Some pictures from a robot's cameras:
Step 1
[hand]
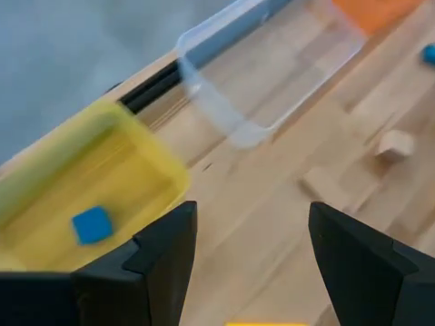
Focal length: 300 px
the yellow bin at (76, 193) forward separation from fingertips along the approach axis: 194 millimetres
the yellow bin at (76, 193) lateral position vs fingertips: 181 millimetres left
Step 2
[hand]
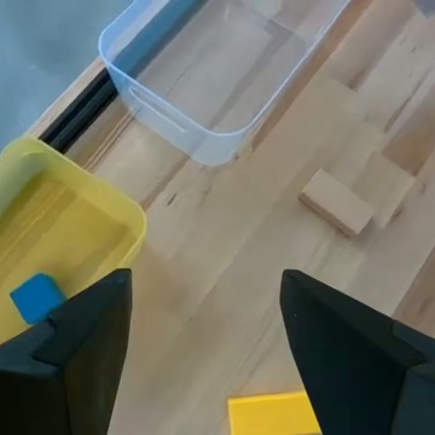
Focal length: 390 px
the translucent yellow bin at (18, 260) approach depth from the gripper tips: 210 millimetres
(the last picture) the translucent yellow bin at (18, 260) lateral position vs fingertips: 149 millimetres left
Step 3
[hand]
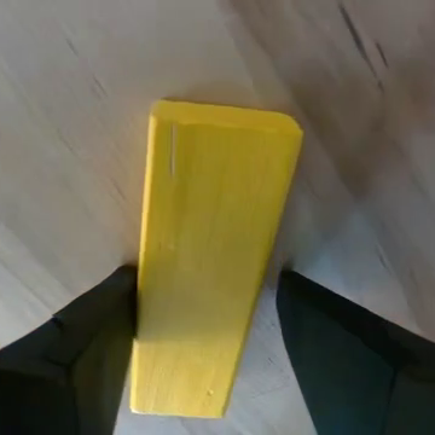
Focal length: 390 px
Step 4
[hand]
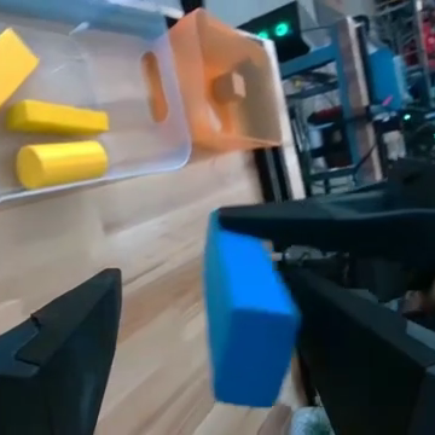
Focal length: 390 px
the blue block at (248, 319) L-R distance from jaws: 4 millimetres right
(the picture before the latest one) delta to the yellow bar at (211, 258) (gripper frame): 3 millimetres left; 18 millimetres up; 19 millimetres back
